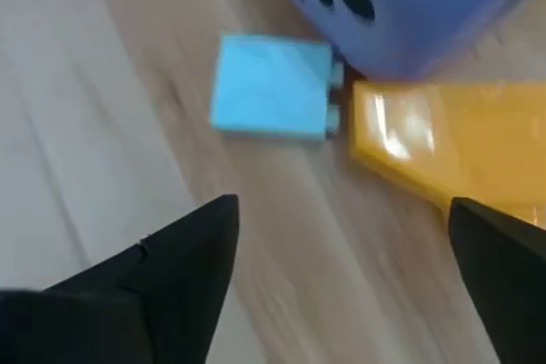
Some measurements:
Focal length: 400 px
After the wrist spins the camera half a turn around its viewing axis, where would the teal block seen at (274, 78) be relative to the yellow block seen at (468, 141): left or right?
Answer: right
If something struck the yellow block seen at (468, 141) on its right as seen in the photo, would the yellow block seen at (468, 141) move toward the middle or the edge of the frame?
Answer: the middle
